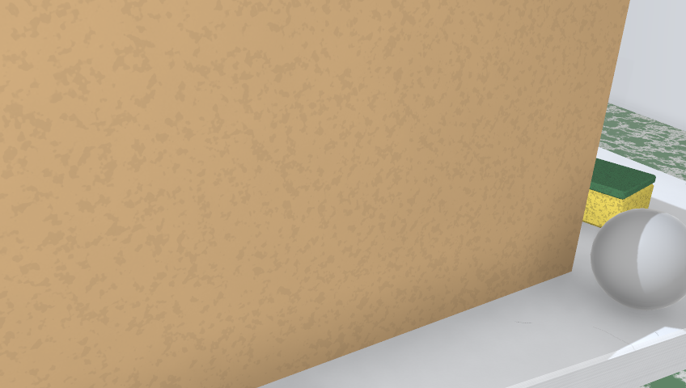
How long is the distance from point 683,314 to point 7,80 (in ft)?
1.191

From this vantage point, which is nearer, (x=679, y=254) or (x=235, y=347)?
(x=235, y=347)

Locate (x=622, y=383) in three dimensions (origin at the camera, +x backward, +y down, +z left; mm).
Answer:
(-373, 99, -146)

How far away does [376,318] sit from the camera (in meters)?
0.347

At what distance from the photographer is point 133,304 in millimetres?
262

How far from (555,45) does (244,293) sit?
197 mm

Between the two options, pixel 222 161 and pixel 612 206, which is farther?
pixel 612 206

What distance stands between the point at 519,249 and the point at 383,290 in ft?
0.326

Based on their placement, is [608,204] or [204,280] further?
[608,204]

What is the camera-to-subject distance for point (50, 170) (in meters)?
0.227

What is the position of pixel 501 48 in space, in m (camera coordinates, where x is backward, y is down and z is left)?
(-0.334, -0.068, -0.074)

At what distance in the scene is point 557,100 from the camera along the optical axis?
0.373m

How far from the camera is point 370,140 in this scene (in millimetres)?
304

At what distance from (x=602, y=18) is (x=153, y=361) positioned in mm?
277

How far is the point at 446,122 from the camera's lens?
1.077ft

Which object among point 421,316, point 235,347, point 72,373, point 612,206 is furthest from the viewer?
point 612,206

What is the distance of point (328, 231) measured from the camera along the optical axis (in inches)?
12.12

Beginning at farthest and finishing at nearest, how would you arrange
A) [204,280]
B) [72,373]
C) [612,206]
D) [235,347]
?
1. [612,206]
2. [235,347]
3. [204,280]
4. [72,373]

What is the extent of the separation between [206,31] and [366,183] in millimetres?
103

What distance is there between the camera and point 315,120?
28.3cm

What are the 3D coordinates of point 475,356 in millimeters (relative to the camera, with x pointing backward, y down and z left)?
(-349, 79, -65)

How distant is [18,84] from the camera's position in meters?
0.212
